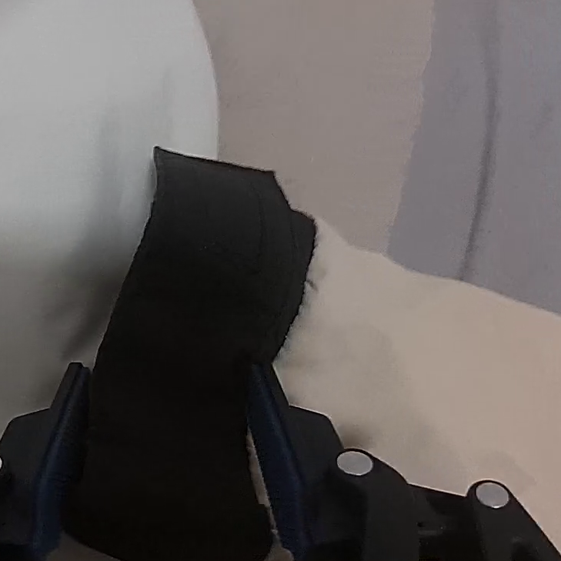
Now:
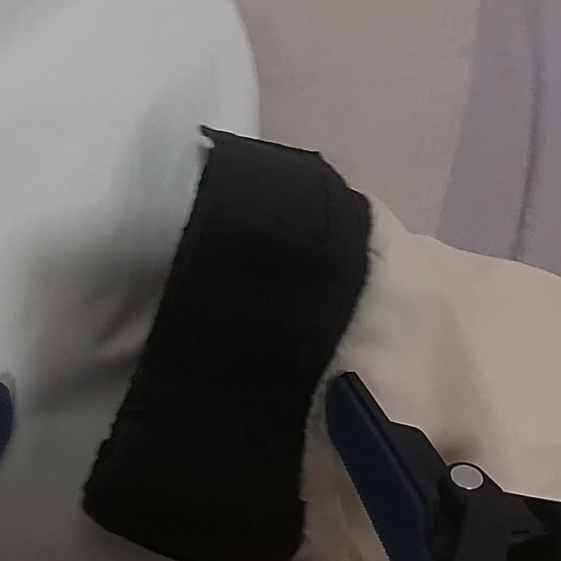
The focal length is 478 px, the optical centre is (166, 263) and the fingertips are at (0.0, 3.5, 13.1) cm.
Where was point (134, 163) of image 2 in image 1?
[94, 171]
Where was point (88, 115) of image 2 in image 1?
[47, 126]
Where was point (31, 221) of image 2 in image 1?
out of view
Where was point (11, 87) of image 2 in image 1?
out of view
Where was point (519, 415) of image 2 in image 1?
[466, 429]
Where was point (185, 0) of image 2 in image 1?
[149, 12]
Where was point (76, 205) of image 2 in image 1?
[33, 218]
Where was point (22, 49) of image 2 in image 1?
out of view
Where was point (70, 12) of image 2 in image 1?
[33, 19]
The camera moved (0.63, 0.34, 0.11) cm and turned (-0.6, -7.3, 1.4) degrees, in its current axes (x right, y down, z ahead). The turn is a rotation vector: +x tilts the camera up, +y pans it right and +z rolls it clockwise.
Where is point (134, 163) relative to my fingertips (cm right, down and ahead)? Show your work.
Match in image 1: (94, 171)
Lens distortion: small
Corrected for the turn = (94, 171) rotated by (0.6, 7.3, -1.4) degrees = (153, 168)
Shift in x = 153 − 134 = 19 px
Pixels from centre = 153 − 166 = -13 px
Depth = (focal length × move right − pixels from centre × move ahead) ÷ shift = (478 × 0.63 − (-13) × 0.11) ÷ 19 = (301.14 − (-1.43)) ÷ 19 = 302.57 ÷ 19 = 15.9 cm
Right of the camera = (x − centre x) × depth ÷ focal length = (134 − 166) × 15.9 ÷ 478 = -1.1 cm
Down from the camera = (y − centre y) × depth ÷ focal length = (163 − 263) × 15.9 ÷ 478 = -3.3 cm
Offset = (right, down, depth) − fingertips = (-1.1, -3.3, 15.9) − (0.0, 3.5, 13.1) = (-1.1, -6.8, 2.8) cm
Would closing now pinch that exact spot? no
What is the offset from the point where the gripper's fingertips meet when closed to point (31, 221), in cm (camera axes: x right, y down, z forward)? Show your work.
Match in image 1: out of view, so can't triangulate
Depth by eye ≈ 13.6 cm
Right of the camera ≈ -4.0 cm
Down from the camera ≈ -1.2 cm
Offset = (right, down, depth) − fingertips = (-4.0, -1.2, 13.6) − (0.0, 3.5, 13.1) = (-4.0, -4.7, 0.5) cm
Would closing now pinch that exact spot? no
